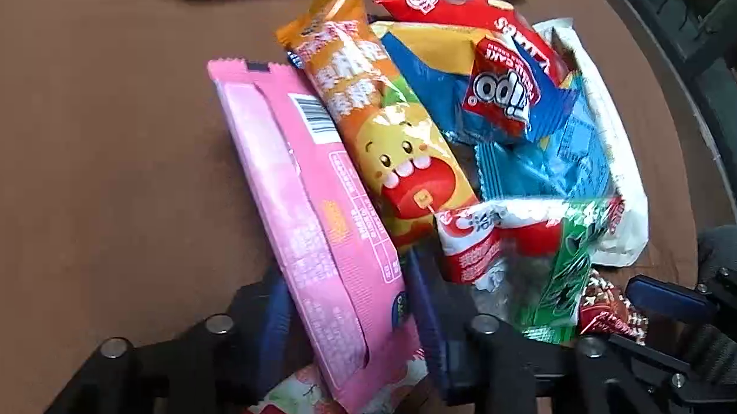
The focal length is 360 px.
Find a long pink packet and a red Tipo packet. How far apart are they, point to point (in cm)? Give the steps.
Long pink packet: pixel (304, 210), depth: about 10.7 cm
Red Tipo packet: pixel (504, 93), depth: about 12.7 cm
Offset in the image plane: about 8.2 cm
Depth offset = 12.7 - 10.7 = 2.0 cm
Distance = sqrt(offset in the image plane^2 + depth offset^2) = sqrt(8.2^2 + 2.0^2) = 8.4 cm
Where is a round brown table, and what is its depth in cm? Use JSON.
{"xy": [70, 140], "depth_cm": 13.6}
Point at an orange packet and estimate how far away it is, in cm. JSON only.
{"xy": [381, 116], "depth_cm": 12.3}
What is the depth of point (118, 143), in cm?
14.2
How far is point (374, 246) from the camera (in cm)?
11.2
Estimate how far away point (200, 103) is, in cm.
16.0
